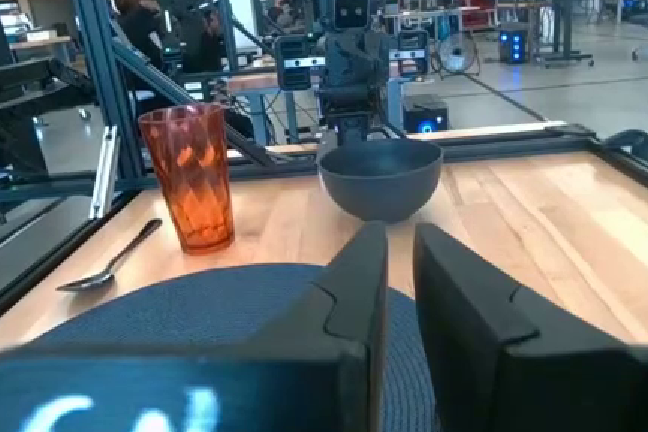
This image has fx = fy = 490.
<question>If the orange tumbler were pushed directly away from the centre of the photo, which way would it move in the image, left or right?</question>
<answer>left</answer>
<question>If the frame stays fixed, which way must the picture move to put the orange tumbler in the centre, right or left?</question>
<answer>right</answer>
